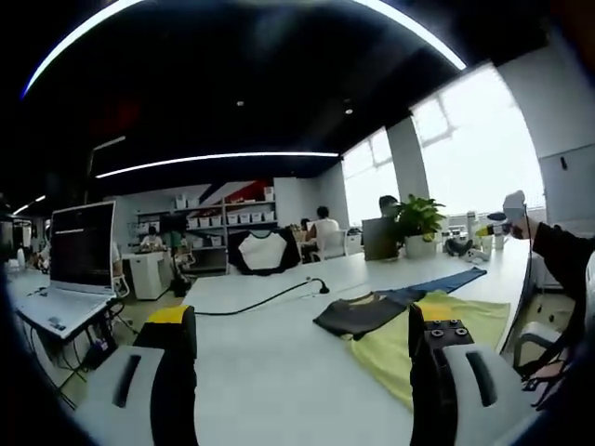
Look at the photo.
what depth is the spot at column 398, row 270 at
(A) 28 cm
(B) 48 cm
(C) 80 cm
C
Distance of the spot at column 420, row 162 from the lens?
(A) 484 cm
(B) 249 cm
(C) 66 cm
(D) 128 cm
B
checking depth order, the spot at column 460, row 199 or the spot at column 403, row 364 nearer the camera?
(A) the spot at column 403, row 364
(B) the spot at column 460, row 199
A
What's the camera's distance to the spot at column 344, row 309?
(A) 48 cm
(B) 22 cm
A
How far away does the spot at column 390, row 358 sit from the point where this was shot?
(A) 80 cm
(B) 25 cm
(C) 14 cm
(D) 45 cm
B
